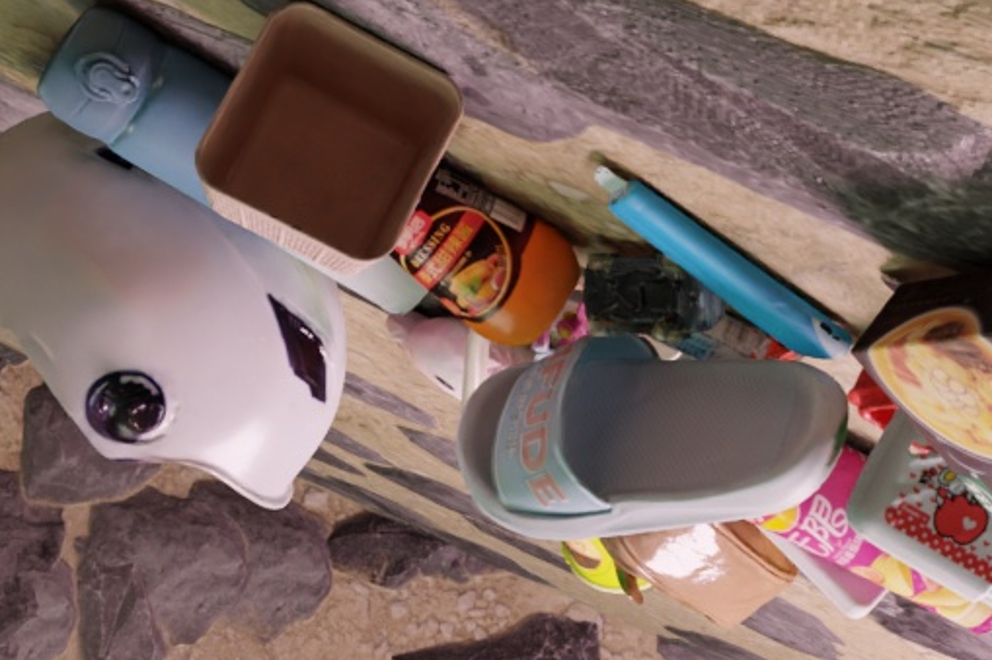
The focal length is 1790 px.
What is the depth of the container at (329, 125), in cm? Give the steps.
Edges: (381, 39), (270, 241)
True size across the line of sight ≈ 10.3 cm
Size in pixels = √((381 − 270)² + (241 − 39)²) = 230 px
Distance = focal length × true size ÷ size in pixels = 1790 × 10.3 ÷ 230 = 80.2 cm
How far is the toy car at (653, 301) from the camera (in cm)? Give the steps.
Edges: (580, 287), (725, 310)
True size across the line of sight ≈ 7.2 cm
Size in pixels = √((725 − 580)² + (310 − 287)²) = 147 px
Distance = focal length × true size ÷ size in pixels = 1790 × 7.2 ÷ 147 = 87.7 cm
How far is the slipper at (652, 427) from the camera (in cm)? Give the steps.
Edges: (457, 449), (847, 417)
True size across the line of sight ≈ 19.8 cm
Size in pixels = √((847 − 457)² + (449 − 417)²) = 391 px
Distance = focal length × true size ÷ size in pixels = 1790 × 19.8 ÷ 391 = 90.6 cm
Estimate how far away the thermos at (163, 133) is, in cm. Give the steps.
Edges: (44, 67), (428, 293)
True size across the line of sight ≈ 22.8 cm
Size in pixels = √((428 − 44)² + (293 − 67)²) = 446 px
Distance = focal length × true size ÷ size in pixels = 1790 × 22.8 ÷ 446 = 91.5 cm
